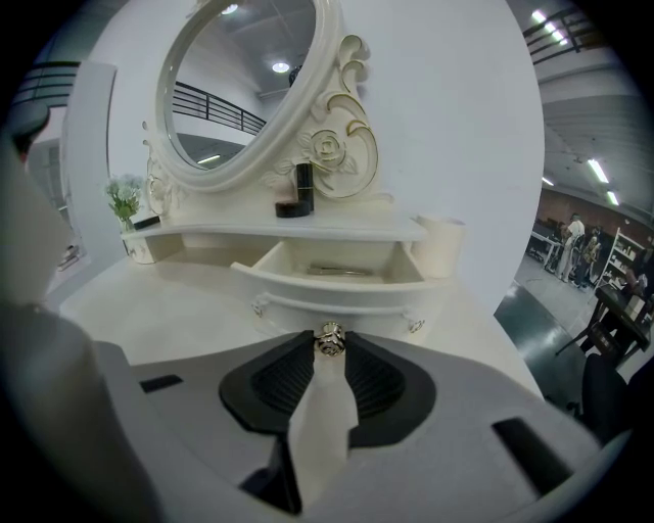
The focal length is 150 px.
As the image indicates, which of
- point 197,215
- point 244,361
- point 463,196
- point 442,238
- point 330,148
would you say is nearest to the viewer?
point 244,361

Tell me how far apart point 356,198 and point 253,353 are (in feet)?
0.834

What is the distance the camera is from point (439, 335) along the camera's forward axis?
13.7cm

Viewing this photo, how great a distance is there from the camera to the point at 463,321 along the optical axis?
0.149 m

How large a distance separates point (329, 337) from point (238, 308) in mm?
134

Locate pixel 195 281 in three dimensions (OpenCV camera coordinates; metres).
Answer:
(-0.230, 0.042, 0.216)

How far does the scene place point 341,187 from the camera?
247 mm

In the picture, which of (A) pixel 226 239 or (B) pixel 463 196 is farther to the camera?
(A) pixel 226 239

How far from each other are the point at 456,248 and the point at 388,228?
13.1 cm

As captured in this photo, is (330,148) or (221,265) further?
(221,265)

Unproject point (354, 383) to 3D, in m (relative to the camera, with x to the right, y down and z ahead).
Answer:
(0.017, 0.087, 0.087)

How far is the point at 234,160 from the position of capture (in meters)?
0.235

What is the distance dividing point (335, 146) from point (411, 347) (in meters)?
0.264

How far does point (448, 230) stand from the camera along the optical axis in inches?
6.93

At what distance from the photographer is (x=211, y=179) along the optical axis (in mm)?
256

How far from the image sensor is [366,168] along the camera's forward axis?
228 mm

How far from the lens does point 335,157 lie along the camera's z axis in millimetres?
215

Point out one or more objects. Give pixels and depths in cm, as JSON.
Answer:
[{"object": "drawer", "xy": [336, 269], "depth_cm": 22.5}, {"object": "pale cup", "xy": [438, 247], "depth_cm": 18.9}]
